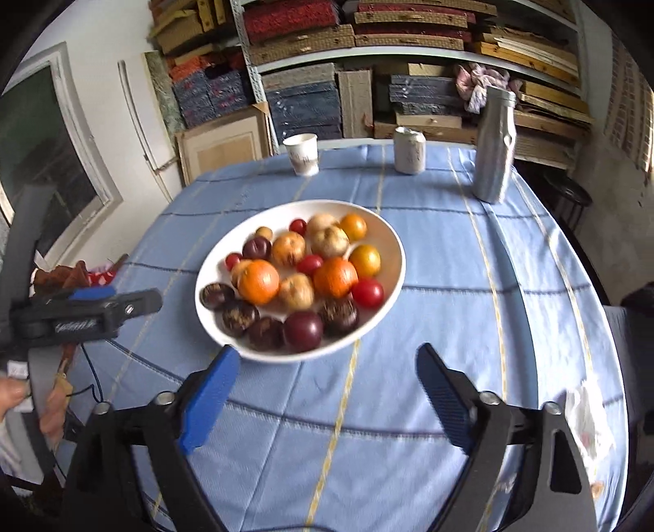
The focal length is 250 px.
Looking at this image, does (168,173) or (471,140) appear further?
(168,173)

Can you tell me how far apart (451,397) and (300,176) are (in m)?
0.538

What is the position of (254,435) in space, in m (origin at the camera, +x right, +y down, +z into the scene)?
(-0.070, 0.148, 0.198)

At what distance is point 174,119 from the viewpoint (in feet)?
3.868

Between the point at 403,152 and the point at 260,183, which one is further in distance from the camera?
the point at 260,183

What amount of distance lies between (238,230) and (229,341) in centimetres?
18.4

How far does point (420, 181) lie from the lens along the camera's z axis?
1.458 feet

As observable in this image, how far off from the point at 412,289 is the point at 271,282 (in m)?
0.159

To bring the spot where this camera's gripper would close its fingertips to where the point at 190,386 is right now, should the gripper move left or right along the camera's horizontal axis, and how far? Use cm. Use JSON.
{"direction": "left", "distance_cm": 5.3}

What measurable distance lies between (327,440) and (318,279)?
0.521 ft

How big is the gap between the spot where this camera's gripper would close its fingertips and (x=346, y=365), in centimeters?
11.8

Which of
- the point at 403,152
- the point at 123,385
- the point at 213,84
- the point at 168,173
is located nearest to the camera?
the point at 123,385

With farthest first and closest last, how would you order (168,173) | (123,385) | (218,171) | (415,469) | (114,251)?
1. (168,173)
2. (114,251)
3. (218,171)
4. (123,385)
5. (415,469)

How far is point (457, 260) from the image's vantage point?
0.984ft

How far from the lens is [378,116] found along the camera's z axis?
46.88 inches

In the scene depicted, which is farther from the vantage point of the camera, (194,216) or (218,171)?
(218,171)

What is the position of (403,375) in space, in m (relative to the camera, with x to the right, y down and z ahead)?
(0.071, 0.091, 0.219)

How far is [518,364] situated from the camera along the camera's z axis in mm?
193

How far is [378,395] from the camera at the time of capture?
8.30 inches

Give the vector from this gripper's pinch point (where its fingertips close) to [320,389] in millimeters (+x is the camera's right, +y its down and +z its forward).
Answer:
(-9, 68, 94)

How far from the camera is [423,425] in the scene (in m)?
0.183

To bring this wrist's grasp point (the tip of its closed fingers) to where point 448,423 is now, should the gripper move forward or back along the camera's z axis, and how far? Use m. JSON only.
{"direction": "back", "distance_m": 0.056}

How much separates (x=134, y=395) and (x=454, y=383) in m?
0.358

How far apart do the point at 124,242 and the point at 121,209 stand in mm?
185

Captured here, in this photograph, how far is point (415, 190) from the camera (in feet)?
1.387

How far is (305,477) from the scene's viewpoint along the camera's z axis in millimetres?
167

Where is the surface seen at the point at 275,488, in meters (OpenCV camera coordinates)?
(-0.046, 0.184, 0.161)
